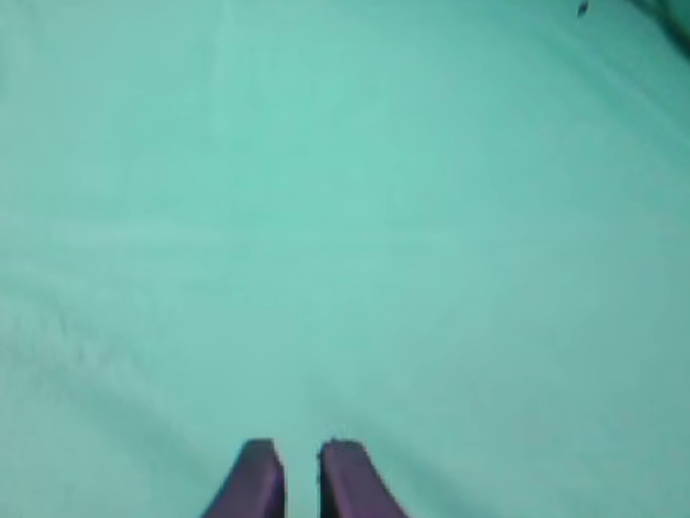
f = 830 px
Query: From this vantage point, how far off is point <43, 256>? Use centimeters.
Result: approximately 36.0 centimetres
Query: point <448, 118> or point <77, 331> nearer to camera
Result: point <77, 331>
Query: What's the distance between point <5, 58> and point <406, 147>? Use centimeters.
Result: approximately 26.6 centimetres
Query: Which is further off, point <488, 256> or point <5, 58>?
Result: point <5, 58>
